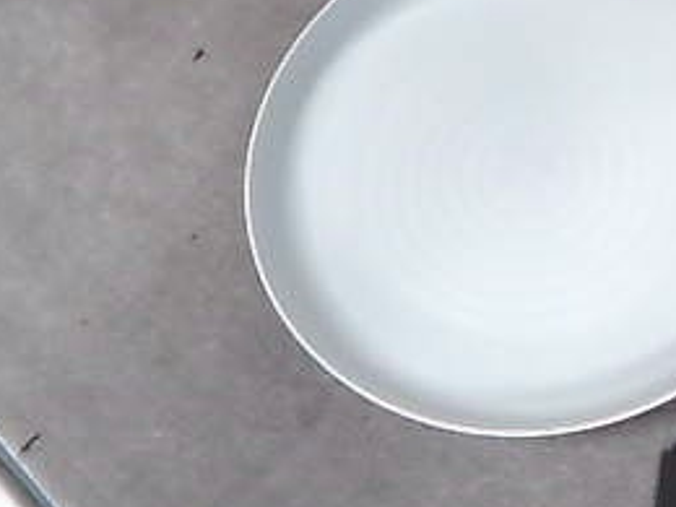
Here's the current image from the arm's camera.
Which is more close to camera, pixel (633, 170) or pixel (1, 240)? Looks like pixel (633, 170).
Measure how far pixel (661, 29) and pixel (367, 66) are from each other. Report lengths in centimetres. Roughly 10.1cm.
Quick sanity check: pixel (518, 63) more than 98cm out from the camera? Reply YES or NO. NO
